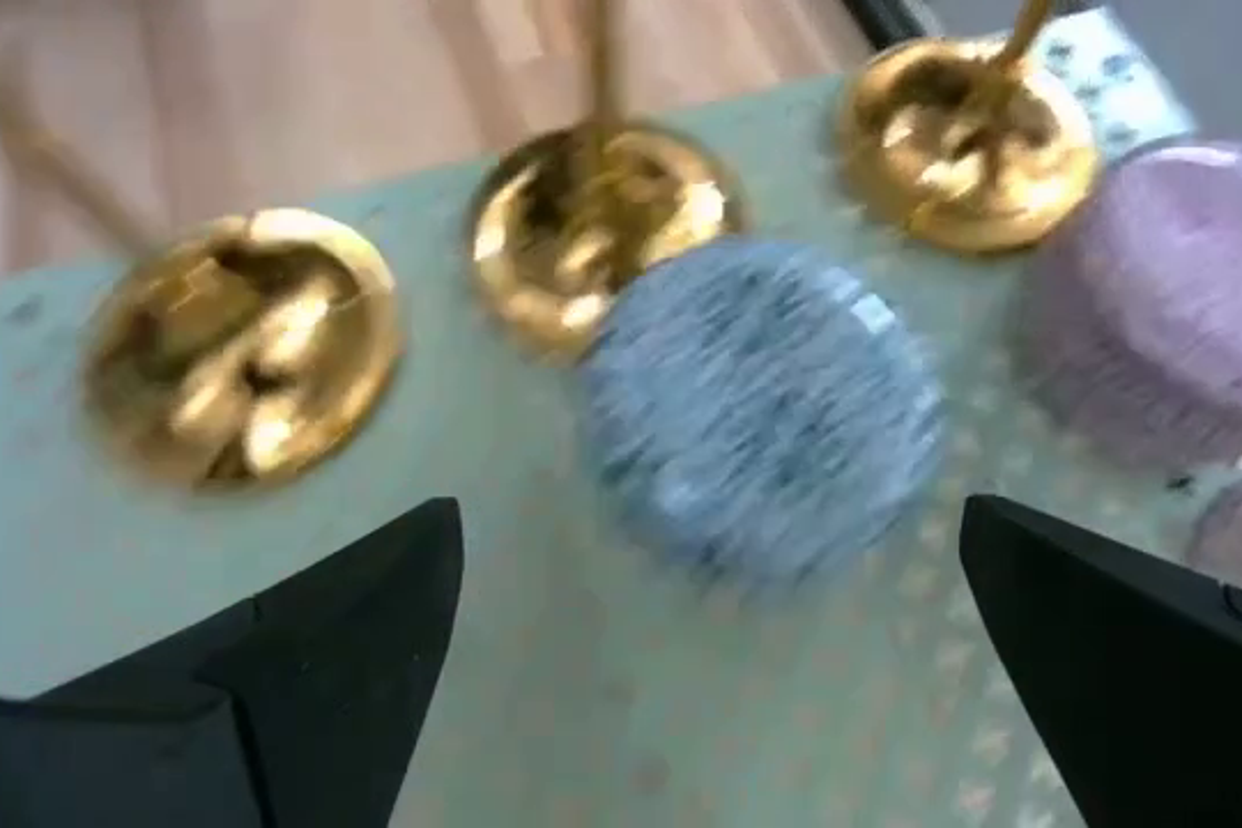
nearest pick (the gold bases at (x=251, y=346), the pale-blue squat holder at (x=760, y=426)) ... The pale-blue squat holder.
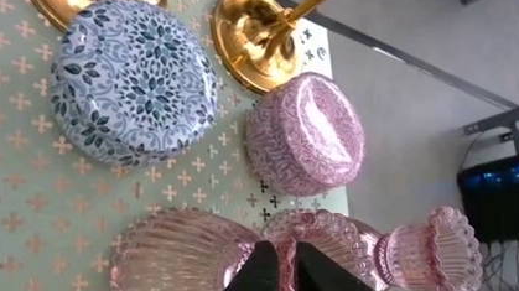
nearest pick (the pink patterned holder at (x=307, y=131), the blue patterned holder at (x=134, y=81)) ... The blue patterned holder.
